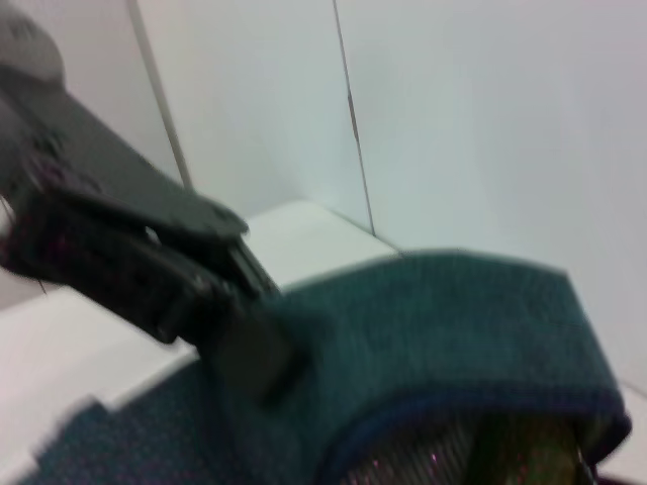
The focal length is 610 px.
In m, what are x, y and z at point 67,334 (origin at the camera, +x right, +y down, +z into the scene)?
(-0.240, 0.083, 0.565)

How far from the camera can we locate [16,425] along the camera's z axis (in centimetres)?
46.4

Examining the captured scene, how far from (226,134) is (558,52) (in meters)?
0.63

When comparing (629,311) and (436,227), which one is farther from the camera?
(436,227)

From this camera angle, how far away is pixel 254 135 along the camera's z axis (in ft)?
2.67

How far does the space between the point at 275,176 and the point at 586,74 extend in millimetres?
519

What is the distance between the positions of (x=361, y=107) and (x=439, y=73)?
122 millimetres

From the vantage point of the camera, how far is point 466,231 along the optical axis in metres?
0.48

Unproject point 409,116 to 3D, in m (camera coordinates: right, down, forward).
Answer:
(0.063, -0.102, 0.487)

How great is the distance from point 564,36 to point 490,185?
123mm

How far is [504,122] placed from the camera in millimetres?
396

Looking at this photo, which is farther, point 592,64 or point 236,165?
point 236,165

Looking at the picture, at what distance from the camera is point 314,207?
736mm

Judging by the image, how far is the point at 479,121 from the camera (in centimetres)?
41.7

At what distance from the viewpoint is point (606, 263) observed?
0.37 meters

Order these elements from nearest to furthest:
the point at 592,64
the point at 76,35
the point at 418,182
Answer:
the point at 592,64, the point at 418,182, the point at 76,35

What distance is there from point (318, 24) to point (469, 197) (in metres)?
0.22

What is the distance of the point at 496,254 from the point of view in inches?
18.19

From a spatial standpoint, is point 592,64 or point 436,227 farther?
point 436,227

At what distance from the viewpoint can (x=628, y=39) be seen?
0.983 ft

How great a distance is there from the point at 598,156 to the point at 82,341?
44.8 cm

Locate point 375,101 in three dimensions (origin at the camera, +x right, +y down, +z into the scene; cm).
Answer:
(3.9, -12.2, 52.3)

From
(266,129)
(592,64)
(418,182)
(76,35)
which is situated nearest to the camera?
(592,64)
